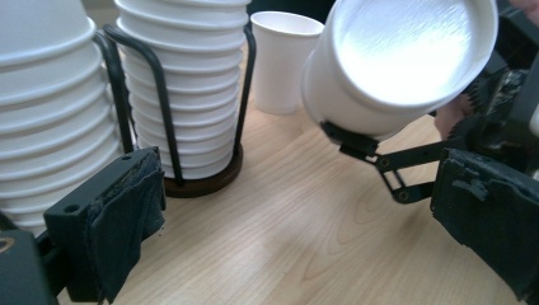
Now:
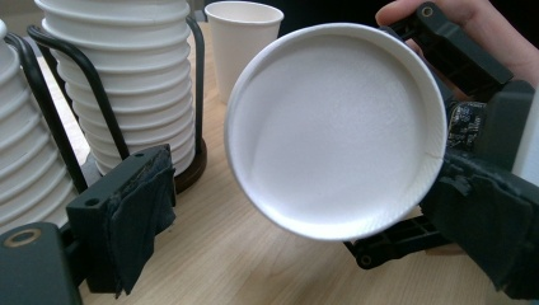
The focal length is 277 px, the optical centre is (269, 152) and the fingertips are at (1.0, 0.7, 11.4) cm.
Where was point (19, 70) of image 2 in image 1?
[101, 66]
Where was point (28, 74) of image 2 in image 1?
[109, 68]
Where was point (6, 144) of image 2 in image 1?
[85, 130]
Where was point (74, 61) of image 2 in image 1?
[144, 59]
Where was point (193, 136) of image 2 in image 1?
[234, 138]
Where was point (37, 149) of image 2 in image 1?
[105, 137]
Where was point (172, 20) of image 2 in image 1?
[235, 27]
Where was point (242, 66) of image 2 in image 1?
[281, 75]
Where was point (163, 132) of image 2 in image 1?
[210, 131]
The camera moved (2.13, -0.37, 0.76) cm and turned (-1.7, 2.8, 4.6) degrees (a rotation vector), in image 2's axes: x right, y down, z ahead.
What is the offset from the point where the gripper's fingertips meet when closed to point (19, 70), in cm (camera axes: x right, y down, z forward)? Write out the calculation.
Same point in image 1: (101, 66)
Lens distortion: small
Without the rotation = (101, 66) rotated by (1.7, -2.8, -4.6) degrees = (73, 69)
Parallax in x = 73 - 19 = 54 px
Pixels from centre = 73 - 269 = -196 px
Depth = (focal length * move right - pixels from centre * move ahead) / parallax = (277 * 2.13 - (-196) * 0.76) / 54 = (590.01 - (-148.96)) / 54 = 738.97 / 54 = 13.7 cm
Right of the camera = (x - centre x) * depth / focal length = (19 - 269) * 13.7 / 277 = -12.4 cm
Down from the camera = (y - centre y) * depth / focal length = (70 - 152) * 13.7 / 277 = -4.1 cm
From the fingertips = (right, down, depth) - fingertips = (-12.4, -4.1, 13.7) - (1.0, 0.7, 11.4) = (-13.4, -4.8, 2.3) cm
Would closing now pinch that exact spot? no
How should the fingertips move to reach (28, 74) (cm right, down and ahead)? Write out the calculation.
Same point in image 1: (109, 68)
Lens distortion: small
Without the rotation = (109, 68) rotated by (1.7, -2.8, -4.6) degrees = (82, 70)
Parallax in x = 82 - 28 = 54 px
Pixels from centre = 82 - 269 = -187 px
Depth = (focal length * move right - pixels from centre * move ahead) / parallax = (277 * 2.13 - (-187) * 0.76) / 54 = (590.01 - (-142.12)) / 54 = 732.13 / 54 = 13.6 cm
Right of the camera ~ -12.0 cm
Down from the camera ~ -3.9 cm
From the fingertips = (right, down, depth) - fingertips = (-12.0, -3.9, 13.6) - (1.0, 0.7, 11.4) = (-13.0, -4.6, 2.2) cm
Would closing now pinch that exact spot? no
